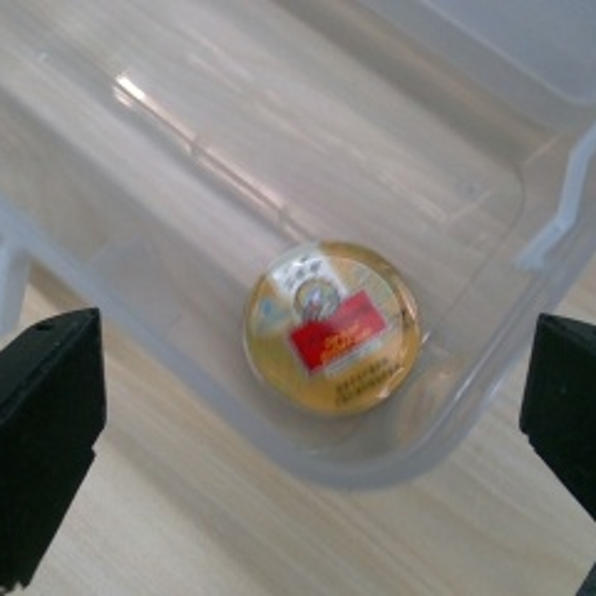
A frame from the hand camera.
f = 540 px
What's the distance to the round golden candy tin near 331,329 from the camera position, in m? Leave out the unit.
0.204
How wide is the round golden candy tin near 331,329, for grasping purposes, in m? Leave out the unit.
0.066
